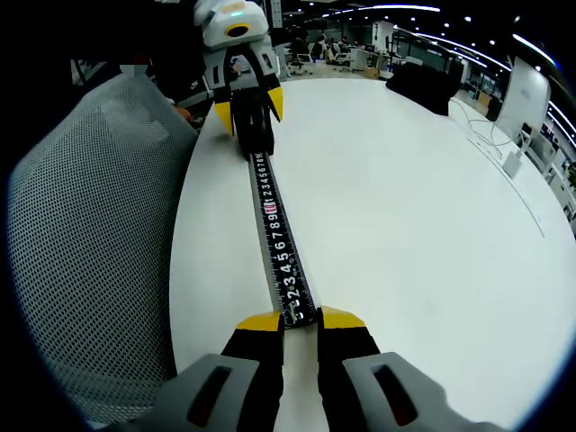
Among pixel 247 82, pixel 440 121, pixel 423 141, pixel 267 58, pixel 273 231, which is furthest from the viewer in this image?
pixel 247 82

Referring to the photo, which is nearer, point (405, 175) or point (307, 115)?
point (405, 175)

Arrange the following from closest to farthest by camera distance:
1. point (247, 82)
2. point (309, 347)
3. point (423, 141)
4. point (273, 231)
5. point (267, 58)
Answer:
point (309, 347) → point (273, 231) → point (267, 58) → point (423, 141) → point (247, 82)

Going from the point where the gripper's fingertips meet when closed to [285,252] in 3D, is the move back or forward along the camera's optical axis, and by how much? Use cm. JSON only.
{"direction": "forward", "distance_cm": 2.3}

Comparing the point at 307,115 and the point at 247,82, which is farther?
the point at 247,82

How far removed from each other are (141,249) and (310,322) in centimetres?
17.6

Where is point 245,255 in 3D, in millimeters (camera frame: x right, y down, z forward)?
(-43, 29, 159)

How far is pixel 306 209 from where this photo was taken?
0.184 meters

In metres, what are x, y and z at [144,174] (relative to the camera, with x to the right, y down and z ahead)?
(-0.190, -0.059, 0.181)

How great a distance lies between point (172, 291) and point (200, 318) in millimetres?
40

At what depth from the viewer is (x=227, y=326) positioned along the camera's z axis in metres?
0.123

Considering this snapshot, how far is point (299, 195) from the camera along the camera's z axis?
0.195 meters

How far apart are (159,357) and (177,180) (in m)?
0.232

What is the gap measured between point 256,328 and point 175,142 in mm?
303

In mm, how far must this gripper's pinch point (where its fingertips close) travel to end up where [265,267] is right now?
44

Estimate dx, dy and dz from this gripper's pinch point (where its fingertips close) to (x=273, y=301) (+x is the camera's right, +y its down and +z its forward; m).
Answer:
(-0.020, -0.002, 0.008)

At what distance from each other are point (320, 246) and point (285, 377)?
110 millimetres

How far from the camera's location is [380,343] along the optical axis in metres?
0.108

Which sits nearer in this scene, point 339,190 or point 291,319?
point 291,319

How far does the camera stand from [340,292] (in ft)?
0.444

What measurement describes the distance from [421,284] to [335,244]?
0.086 meters

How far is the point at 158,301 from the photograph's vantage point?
0.140m

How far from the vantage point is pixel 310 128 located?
28.2cm

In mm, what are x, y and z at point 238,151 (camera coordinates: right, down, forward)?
(-81, -100, 255)

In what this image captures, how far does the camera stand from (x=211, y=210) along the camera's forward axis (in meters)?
0.192

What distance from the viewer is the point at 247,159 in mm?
238

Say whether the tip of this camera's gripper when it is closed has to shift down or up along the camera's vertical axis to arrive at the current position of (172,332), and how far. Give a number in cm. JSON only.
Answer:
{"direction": "down", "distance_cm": 3.2}
